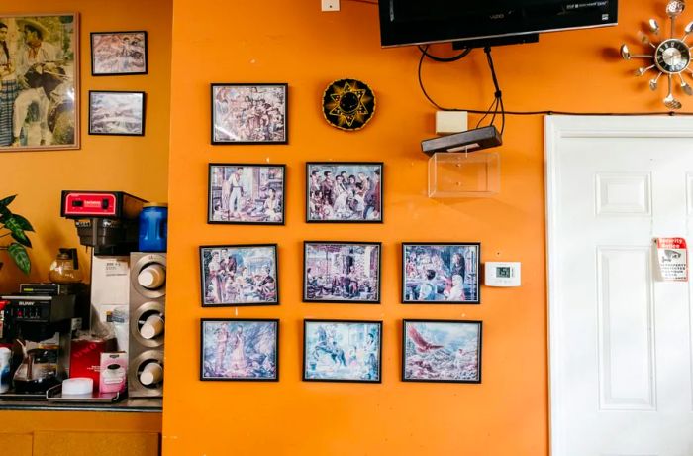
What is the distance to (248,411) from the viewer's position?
2.04 metres

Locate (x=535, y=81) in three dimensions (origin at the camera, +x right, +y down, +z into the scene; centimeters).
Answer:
(86, -67, 210)

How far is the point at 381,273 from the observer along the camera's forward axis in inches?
80.8

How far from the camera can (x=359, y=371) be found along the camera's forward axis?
2033 mm

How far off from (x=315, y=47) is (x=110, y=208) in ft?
4.18

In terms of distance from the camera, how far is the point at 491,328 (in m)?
2.03

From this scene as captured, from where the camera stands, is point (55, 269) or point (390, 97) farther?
point (55, 269)

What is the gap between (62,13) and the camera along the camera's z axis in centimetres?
283

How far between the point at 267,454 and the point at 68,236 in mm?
1782

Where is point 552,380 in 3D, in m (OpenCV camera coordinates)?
(0.89, 0.66, 1.98)

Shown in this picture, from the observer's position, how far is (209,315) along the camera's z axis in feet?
6.81

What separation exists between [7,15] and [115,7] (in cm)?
70

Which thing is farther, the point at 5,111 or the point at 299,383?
the point at 5,111

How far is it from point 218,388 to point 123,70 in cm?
198

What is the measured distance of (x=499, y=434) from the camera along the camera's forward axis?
6.58ft

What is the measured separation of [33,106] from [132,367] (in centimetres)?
178

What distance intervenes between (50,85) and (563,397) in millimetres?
3323

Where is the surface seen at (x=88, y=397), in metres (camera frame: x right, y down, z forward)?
(-1.22, 0.80, 2.16)

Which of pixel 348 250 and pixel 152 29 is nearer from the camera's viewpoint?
pixel 348 250

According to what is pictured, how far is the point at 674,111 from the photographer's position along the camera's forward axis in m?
2.07

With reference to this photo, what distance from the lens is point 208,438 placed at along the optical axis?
204cm
